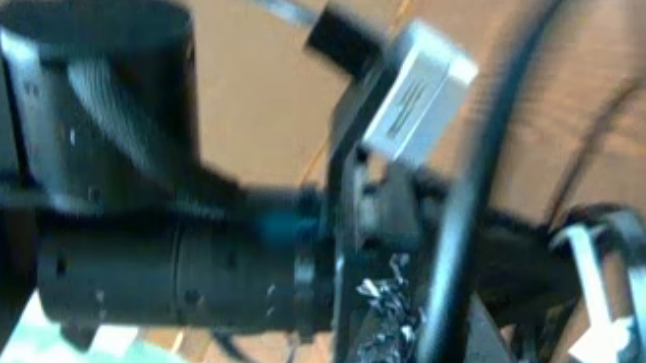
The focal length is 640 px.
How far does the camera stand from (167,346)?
101.4 centimetres

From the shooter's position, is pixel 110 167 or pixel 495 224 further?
pixel 495 224

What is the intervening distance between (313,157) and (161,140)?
769 millimetres

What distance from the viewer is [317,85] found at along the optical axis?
37.87 inches

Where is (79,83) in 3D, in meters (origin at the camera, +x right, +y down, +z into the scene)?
(-0.071, -0.030, 0.198)

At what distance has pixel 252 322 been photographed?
0.813ft

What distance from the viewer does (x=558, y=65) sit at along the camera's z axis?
51.9 centimetres

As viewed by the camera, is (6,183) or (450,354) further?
(6,183)

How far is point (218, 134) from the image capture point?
948 mm

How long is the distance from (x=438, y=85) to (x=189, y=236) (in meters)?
0.105

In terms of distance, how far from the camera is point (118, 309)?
24.6 cm

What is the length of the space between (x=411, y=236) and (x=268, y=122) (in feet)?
2.478

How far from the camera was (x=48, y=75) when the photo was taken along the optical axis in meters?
0.198

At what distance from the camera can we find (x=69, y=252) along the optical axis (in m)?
0.240

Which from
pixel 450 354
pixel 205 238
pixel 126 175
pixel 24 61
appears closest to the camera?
pixel 450 354

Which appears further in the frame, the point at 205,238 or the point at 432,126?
the point at 205,238

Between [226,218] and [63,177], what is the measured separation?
5.7cm

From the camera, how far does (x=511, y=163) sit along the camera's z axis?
20.34 inches

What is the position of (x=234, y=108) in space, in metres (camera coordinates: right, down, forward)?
(-0.125, -0.107, 0.945)

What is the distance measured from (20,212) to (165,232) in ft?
0.161

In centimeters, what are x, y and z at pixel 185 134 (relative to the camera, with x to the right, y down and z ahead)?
(-4.6, -1.7, 22.4)

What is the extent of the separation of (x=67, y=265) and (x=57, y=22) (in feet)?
0.282

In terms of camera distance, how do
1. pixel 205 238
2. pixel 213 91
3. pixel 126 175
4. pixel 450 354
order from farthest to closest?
1. pixel 213 91
2. pixel 205 238
3. pixel 126 175
4. pixel 450 354
